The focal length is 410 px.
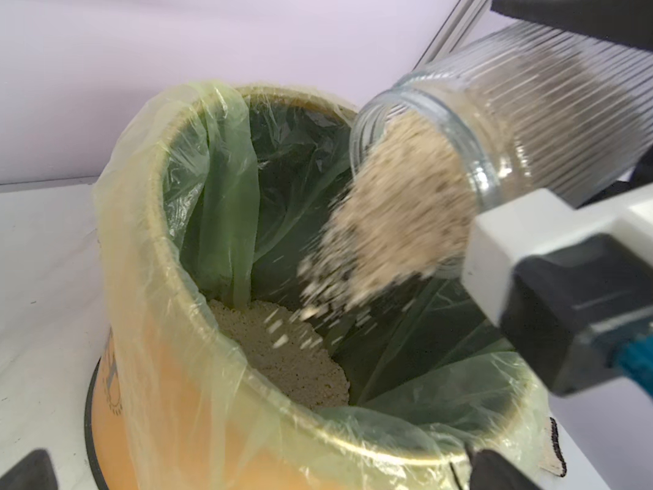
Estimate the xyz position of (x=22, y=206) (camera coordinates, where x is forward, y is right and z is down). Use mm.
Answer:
(409, -332, -40)

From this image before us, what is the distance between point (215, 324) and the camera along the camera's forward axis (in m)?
0.149

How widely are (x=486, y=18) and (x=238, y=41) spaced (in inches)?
16.09

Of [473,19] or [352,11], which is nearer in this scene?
[352,11]

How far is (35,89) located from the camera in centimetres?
37.5

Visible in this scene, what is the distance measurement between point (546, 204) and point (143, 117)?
0.653ft

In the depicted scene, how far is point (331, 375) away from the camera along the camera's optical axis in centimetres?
40.1

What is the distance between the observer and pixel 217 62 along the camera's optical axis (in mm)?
486

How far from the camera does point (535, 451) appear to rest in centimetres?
19.6

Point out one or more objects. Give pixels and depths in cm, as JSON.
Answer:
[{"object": "orange bin", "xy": [136, 388], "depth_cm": 15.9}, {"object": "liner", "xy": [231, 210], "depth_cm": 29.6}, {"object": "jar", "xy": [583, 100], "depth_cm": 15.4}]

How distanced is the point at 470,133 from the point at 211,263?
0.849ft

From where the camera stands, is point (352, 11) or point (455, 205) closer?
point (455, 205)

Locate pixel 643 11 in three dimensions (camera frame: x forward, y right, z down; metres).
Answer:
(0.140, 0.095, -0.067)

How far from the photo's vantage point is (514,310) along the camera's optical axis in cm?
12.9

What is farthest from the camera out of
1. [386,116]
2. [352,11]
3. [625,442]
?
[625,442]

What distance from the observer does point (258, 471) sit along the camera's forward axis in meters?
0.147

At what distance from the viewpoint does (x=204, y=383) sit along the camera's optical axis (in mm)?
144

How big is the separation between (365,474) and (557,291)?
0.086 meters
